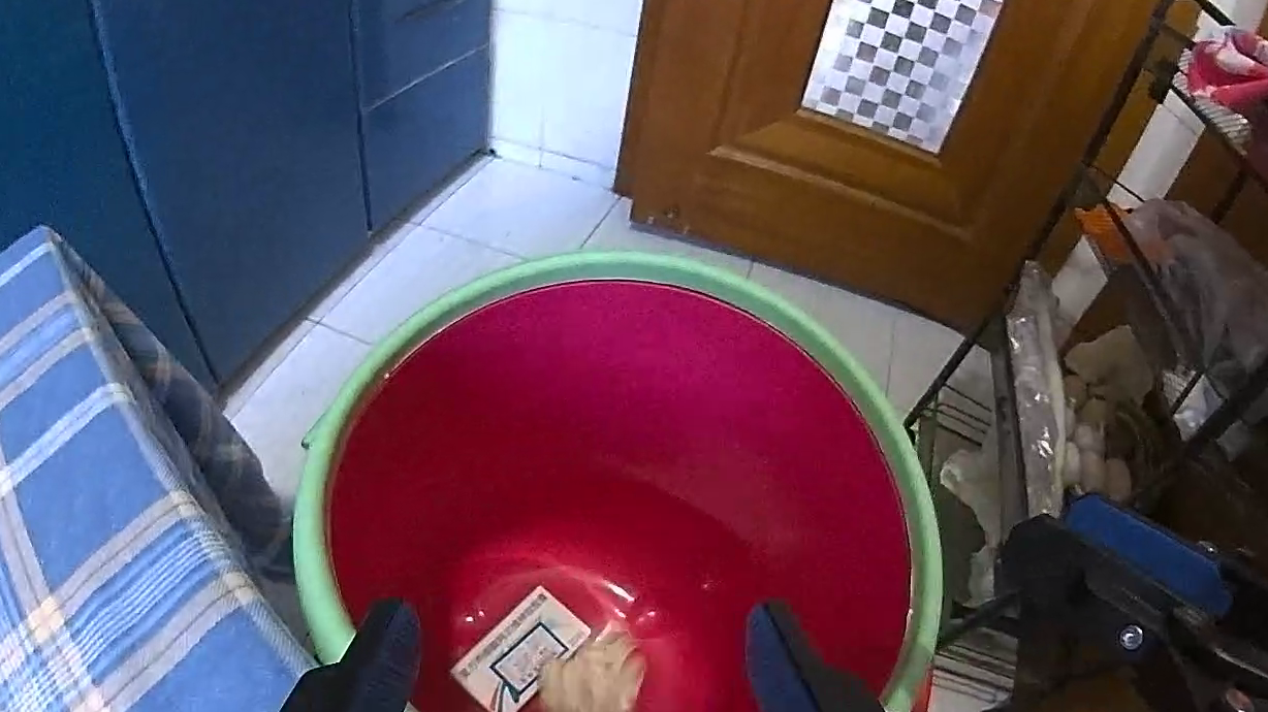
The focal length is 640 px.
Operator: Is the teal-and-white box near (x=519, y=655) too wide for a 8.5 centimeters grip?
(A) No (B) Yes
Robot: (A) No
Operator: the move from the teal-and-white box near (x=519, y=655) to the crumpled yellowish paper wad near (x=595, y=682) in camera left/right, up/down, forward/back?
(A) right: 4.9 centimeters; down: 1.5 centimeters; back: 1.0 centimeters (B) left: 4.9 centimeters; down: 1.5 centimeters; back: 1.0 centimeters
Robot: (A) right: 4.9 centimeters; down: 1.5 centimeters; back: 1.0 centimeters
